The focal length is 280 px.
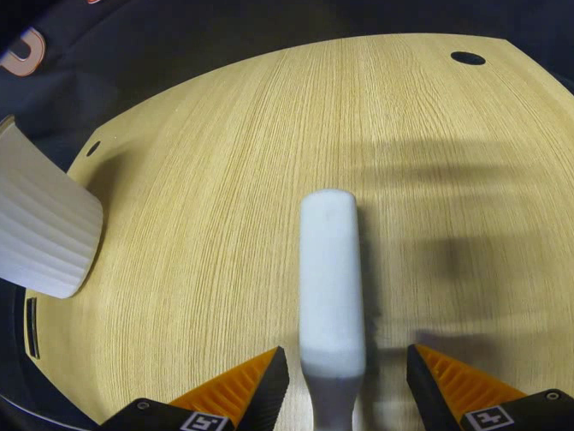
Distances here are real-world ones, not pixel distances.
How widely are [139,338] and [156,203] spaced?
0.546 ft

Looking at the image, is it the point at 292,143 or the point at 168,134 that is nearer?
the point at 292,143

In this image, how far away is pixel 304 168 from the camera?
0.790 feet

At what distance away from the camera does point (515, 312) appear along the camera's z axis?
0.121 m

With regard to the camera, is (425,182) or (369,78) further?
(369,78)

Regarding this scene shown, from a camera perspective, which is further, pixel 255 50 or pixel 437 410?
pixel 255 50

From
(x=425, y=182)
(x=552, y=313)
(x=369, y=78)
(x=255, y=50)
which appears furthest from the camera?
(x=255, y=50)

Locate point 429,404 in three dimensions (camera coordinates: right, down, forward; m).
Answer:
(0.056, 0.091, 0.078)

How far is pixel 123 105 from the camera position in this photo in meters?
0.540

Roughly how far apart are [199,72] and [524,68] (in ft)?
1.863

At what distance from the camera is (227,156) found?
0.289 m

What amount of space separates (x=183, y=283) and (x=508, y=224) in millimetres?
270

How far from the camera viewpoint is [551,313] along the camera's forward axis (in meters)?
0.108

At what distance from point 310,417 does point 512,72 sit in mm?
484

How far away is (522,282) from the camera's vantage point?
5.05 inches

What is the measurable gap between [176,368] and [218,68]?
543mm

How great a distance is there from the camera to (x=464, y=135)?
0.202m

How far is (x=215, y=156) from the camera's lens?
0.296 meters

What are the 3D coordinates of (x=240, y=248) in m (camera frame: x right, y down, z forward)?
(-0.038, 0.030, 0.221)

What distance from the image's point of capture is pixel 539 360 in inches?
3.77

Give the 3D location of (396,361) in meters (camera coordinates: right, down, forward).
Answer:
(0.065, 0.102, 0.138)

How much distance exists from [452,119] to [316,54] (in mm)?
260

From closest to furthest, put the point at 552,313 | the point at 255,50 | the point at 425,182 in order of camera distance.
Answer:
the point at 552,313
the point at 425,182
the point at 255,50
